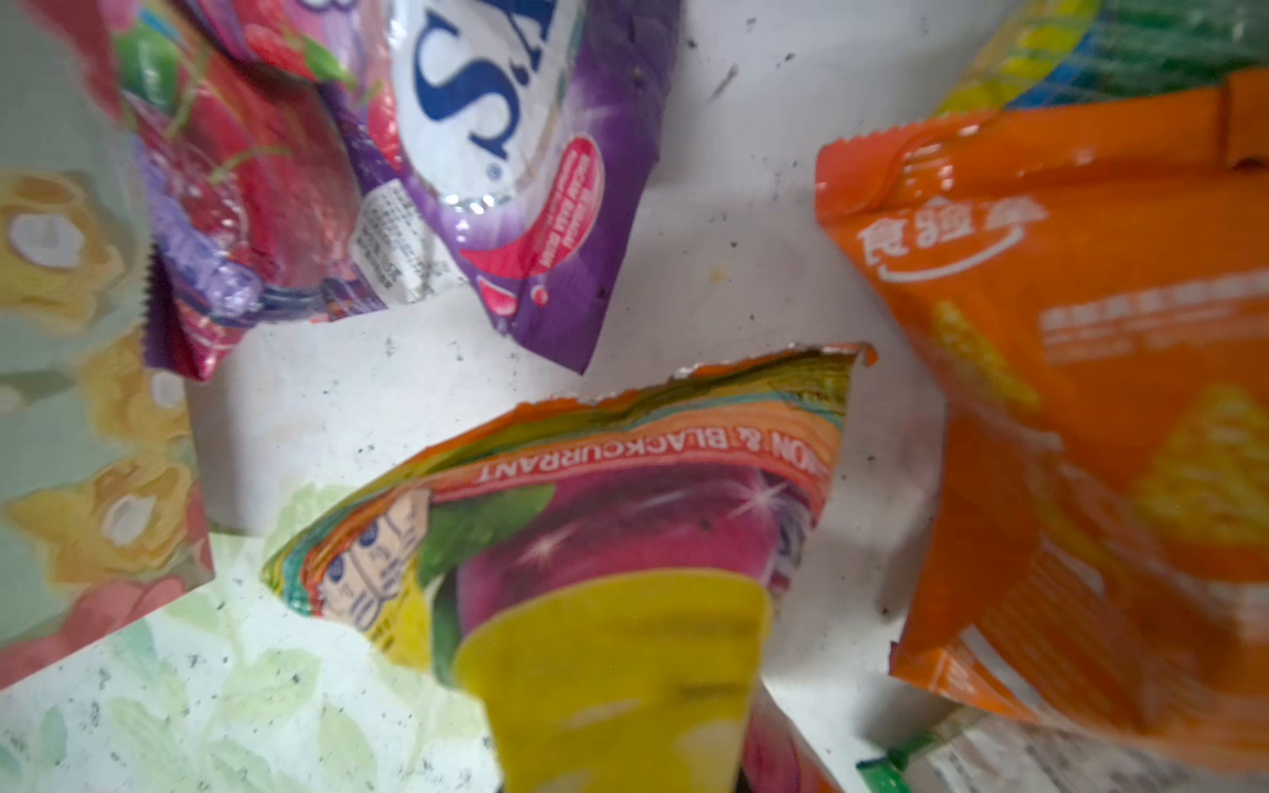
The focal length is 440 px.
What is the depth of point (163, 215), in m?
0.10
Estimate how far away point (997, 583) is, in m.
0.10
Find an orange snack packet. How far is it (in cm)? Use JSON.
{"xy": [1059, 243], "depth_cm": 6.8}
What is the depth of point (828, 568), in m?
0.14
